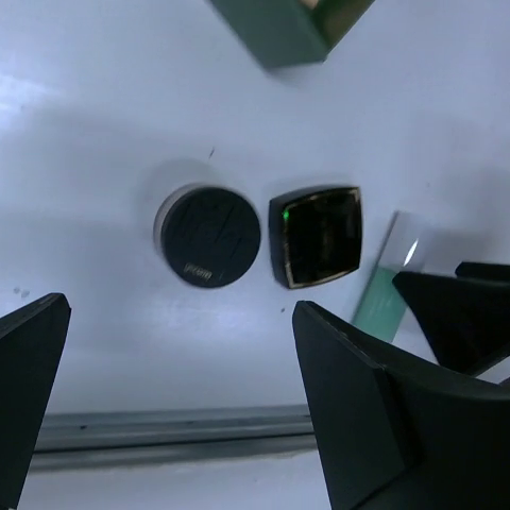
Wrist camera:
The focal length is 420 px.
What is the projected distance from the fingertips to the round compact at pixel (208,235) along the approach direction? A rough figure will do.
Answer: That'd be 3 in.
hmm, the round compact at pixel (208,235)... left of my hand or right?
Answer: Right, no doubt.
